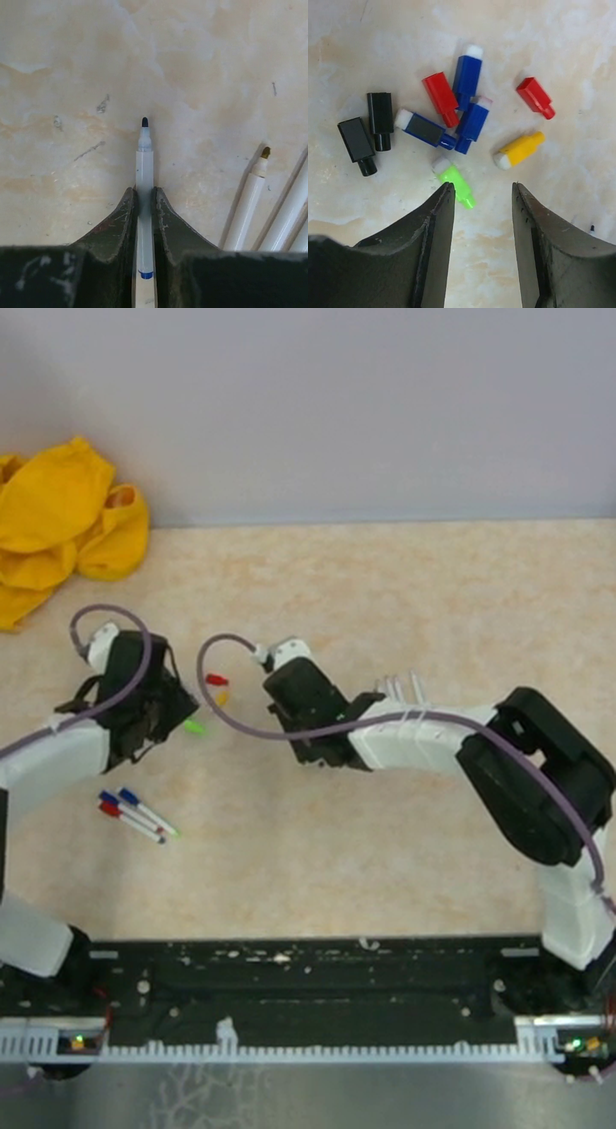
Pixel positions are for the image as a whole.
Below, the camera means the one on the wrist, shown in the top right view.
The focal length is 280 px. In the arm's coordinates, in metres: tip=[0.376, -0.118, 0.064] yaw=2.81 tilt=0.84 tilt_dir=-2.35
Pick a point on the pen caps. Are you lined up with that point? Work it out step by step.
Pen caps: at (473, 121)
Spot straight below the gripper: (458, 176)
Error right in the picture ≈ 0.010 m
Error up in the picture ≈ 0.036 m
Picture right, in the arm's axes = (cos(yaw), sin(yaw)) = (cos(2.81), sin(2.81)) = (-0.946, 0.326)
Picture up, in the arm's axes = (-sin(yaw), cos(yaw)) = (-0.326, -0.946)
Move = error right × picture right + error up × picture up = 0.010 × (-0.946, 0.326) + 0.036 × (-0.326, -0.946) = (-0.021, -0.031) m
New position = tip + move = (0.376, -0.118) + (-0.021, -0.031) = (0.355, -0.149) m
Distance to move = √((-0.021)² + (-0.031)²) = 0.037 m
Lined up (within 0.02 m)? 0.037 ≥ 0.02, so no
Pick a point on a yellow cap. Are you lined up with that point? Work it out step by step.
Yellow cap: at (518, 150)
Spot straight below the gripper: (458, 176)
Error right in the picture ≈ 0.045 m
Error up in the picture ≈ 0.016 m
Picture right, in the arm's axes = (cos(yaw), sin(yaw)) = (cos(2.81), sin(2.81)) = (-0.946, 0.326)
Picture up, in the arm's axes = (-sin(yaw), cos(yaw)) = (-0.326, -0.946)
Move = error right × picture right + error up × picture up = 0.045 × (-0.946, 0.326) + 0.016 × (-0.326, -0.946) = (-0.048, 0.000) m
New position = tip + move = (0.376, -0.118) + (-0.048, 0.000) = (0.328, -0.118) m
Distance to move = √((-0.048)² + 0.000²) = 0.048 m
Lined up (within 0.02 m)? 0.048 ≥ 0.02, so no
